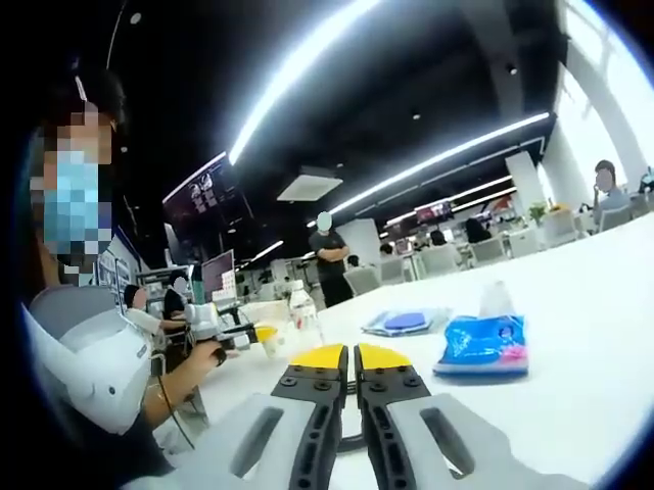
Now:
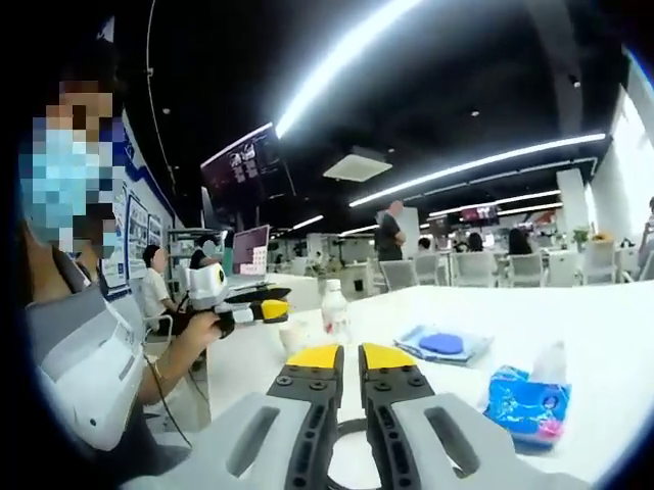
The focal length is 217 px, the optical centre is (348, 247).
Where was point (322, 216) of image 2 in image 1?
[282, 242]
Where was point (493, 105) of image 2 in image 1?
[433, 106]
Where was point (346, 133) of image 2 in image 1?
[296, 153]
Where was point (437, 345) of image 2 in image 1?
[401, 323]
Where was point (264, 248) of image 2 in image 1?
[231, 273]
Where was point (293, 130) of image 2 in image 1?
[244, 158]
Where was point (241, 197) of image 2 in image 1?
[203, 229]
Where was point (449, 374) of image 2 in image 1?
[414, 343]
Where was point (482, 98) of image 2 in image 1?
[423, 100]
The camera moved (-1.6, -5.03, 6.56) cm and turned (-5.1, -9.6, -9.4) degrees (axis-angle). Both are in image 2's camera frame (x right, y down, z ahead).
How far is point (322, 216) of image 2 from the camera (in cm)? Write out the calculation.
In image 1: (282, 242)
Lens distortion: small
Corrected for the turn = (282, 242) rotated by (5.1, 9.6, 9.4) degrees = (323, 216)
Shift in x = 323 − 322 = 1 px, too small to triangulate
Depth ≈ 563.0 cm
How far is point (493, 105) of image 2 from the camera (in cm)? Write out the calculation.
In image 1: (433, 106)
Lens distortion: too large to triangulate
Depth ≈ 217.7 cm
